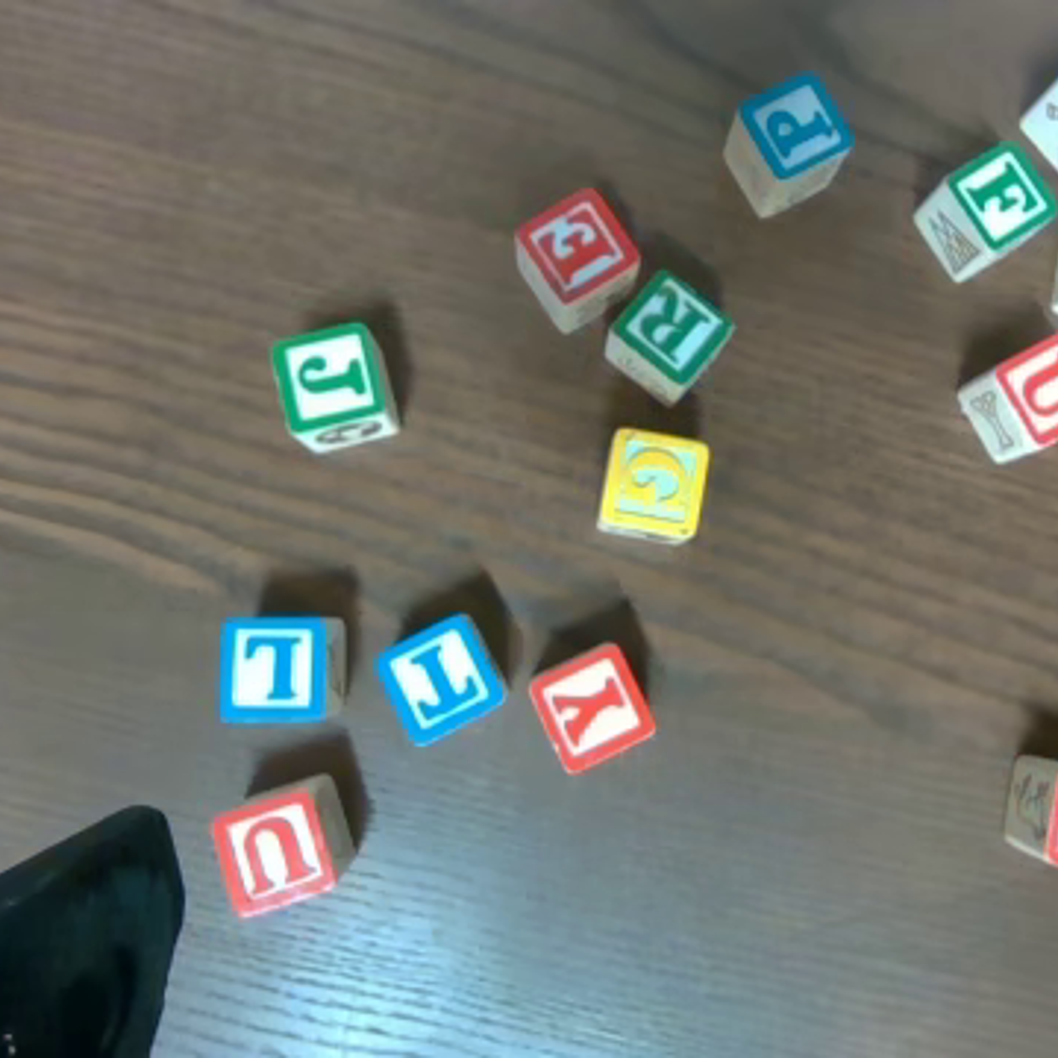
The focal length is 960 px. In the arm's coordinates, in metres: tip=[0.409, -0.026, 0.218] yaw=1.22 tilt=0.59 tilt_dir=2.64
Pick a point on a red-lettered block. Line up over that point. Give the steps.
Red-lettered block: pixel (592, 703)
Spot straight below the gripper: (557, 721)
Offset right in the picture ≈ 0.010 m
Offset up in the picture ≈ 0.005 m
Picture right, in the arm's axes = (cos(yaw), sin(yaw)) = (cos(1.22), sin(1.22)) = (0.344, 0.939)
Picture up, in the arm's axes = (-sin(yaw), cos(yaw)) = (-0.939, 0.344)
Move = offset right × picture right + offset up × picture up = 0.010 × (0.344, 0.939) + 0.005 × (-0.939, 0.344) = (-0.001, 0.011) m
Goal = tip + move = (0.409, -0.026) + (-0.001, 0.011) = (0.408, -0.015) m
Distance to move = √((-0.001)² + 0.011²) = 0.011 m
Lined up before the move (within 0.02 m)? 0.011 < 0.02, so yes
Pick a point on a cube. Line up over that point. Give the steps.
Cube: pixel (988, 207)
Spot straight below the gripper: (557, 721)
Offset right in the picture ≈ 0.136 m
Offset up in the picture ≈ 0.166 m
Picture right, in the arm's axes = (cos(yaw), sin(yaw)) = (cos(1.22), sin(1.22)) = (0.344, 0.939)
Picture up, in the arm's axes = (-sin(yaw), cos(yaw)) = (-0.939, 0.344)
Move = offset right × picture right + offset up × picture up = 0.136 × (0.344, 0.939) + 0.166 × (-0.939, 0.344) = (-0.109, 0.185) m
Goal = tip + move = (0.409, -0.026) + (-0.109, 0.185) = (0.300, 0.159) m
Distance to move = √((-0.109)² + 0.185²) = 0.215 m
Lined up before the move (within 0.02 m)? 0.215 ≥ 0.02, so no
